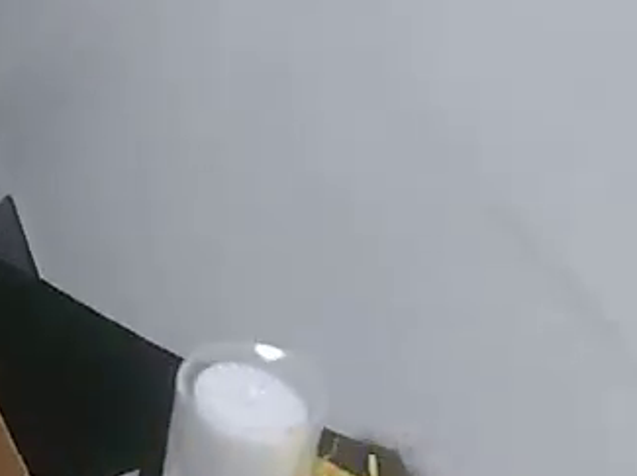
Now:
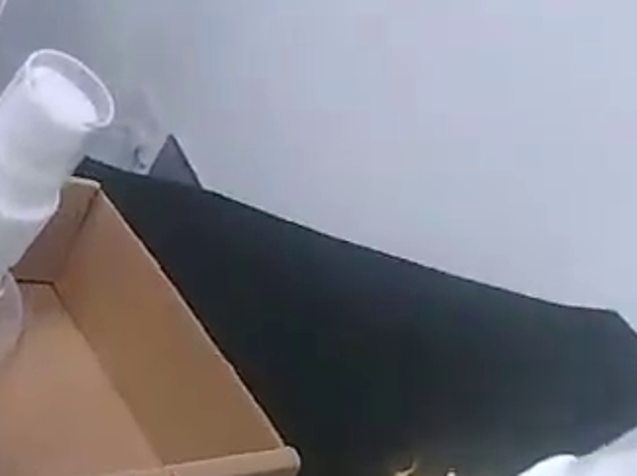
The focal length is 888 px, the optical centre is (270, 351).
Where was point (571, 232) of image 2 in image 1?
[369, 374]
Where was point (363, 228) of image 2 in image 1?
[183, 331]
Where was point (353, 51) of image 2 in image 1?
[202, 166]
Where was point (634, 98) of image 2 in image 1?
[438, 268]
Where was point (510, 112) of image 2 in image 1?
[333, 255]
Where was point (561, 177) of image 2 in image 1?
[368, 323]
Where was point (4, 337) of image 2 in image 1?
out of view
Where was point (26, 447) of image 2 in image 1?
out of view
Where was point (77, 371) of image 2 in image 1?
out of view
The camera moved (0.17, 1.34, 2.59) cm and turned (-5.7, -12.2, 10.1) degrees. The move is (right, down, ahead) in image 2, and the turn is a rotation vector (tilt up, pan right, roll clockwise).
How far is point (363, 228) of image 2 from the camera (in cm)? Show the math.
Match in image 1: (183, 331)
Lens distortion: small
Without the rotation = (183, 331) rotated by (5.7, 12.2, -10.1) degrees = (362, 241)
Parallax in y = 241 - 228 = 13 px
Pixels from centre = 241 - 351 = -110 px
Depth = (focal length * move down - pixels from centre * move ahead) / parallax = (888 * 1.34 - (-110) * 2.59) / 13 = (1189.92 - (-284.9)) / 13 = 1474.82 / 13 = 113.4 cm
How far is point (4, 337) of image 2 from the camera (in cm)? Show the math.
Match in image 1: out of view, so can't triangulate
Depth ≈ 20.5 cm
